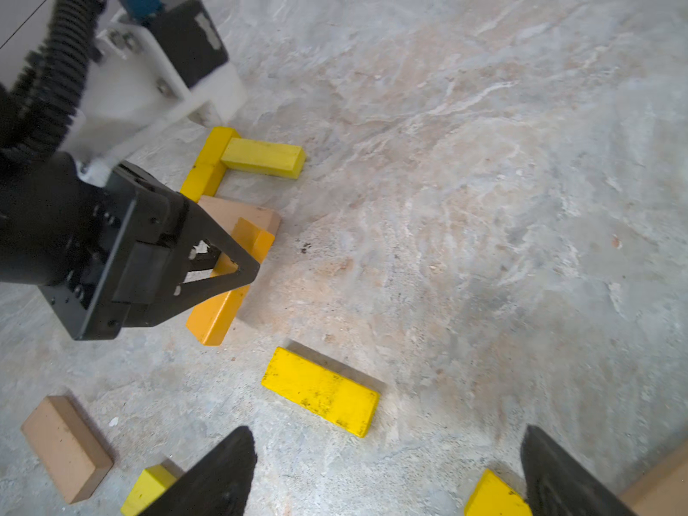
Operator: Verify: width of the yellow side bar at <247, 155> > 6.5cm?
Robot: No.
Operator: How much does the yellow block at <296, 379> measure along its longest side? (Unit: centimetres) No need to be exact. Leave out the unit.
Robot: 9
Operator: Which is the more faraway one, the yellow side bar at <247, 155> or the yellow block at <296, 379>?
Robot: yellow side bar
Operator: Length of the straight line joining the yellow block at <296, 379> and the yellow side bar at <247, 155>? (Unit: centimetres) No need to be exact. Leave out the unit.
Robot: 23
